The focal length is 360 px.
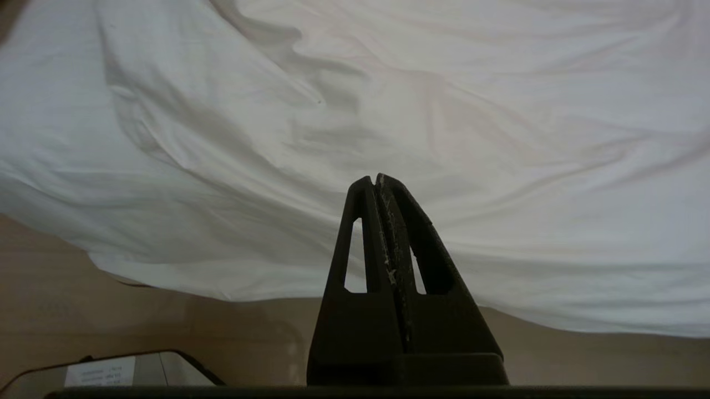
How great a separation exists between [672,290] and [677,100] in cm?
26.8

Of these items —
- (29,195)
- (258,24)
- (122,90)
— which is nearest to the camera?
(258,24)

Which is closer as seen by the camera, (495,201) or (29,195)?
(495,201)

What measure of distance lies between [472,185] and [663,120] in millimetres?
312

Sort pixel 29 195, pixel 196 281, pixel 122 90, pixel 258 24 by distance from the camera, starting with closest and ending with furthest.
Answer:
pixel 258 24, pixel 122 90, pixel 29 195, pixel 196 281

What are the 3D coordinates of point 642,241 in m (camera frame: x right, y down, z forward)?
(0.320, 0.046, 0.402)

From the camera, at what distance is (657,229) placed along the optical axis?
0.405m

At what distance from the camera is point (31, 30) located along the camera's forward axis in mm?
478

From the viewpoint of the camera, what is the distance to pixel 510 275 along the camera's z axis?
15.75 inches

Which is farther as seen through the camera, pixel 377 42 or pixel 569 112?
pixel 569 112

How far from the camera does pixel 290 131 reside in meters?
0.365

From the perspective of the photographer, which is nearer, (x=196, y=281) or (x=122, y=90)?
(x=122, y=90)

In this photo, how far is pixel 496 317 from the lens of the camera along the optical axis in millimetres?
948

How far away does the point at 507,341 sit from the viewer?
92.7 cm

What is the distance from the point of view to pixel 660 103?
0.493 m

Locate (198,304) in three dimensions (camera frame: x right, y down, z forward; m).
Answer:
(-0.393, 0.254, 0.878)

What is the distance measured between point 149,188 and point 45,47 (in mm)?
238

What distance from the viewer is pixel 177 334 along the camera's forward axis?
2.772ft

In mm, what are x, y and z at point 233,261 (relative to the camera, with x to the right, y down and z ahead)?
(-204, 100, 589)

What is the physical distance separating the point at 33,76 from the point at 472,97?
1.774 ft

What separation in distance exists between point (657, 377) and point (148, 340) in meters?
1.277

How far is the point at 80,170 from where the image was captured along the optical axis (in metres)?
0.428

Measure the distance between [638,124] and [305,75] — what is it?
0.443 m
